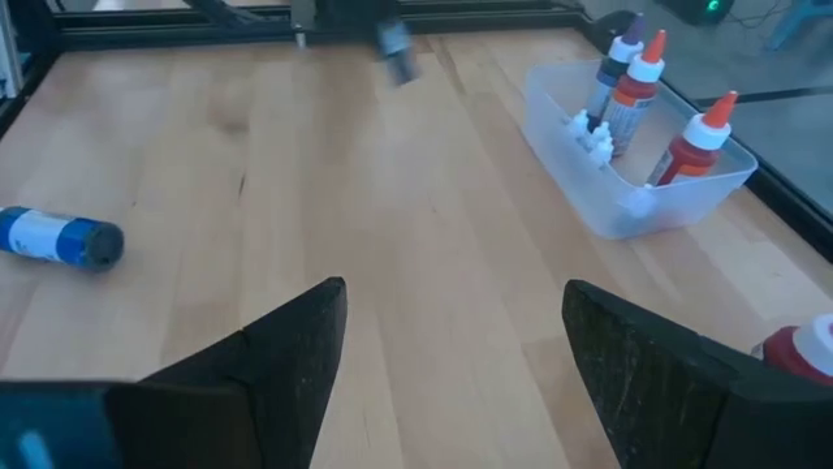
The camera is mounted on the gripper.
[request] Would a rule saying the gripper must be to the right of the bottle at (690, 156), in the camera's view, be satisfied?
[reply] no
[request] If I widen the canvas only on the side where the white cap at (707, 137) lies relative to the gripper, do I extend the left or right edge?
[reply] right
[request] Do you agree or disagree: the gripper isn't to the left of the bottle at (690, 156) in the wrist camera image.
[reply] disagree
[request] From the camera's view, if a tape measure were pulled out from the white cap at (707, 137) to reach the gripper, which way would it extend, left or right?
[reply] left
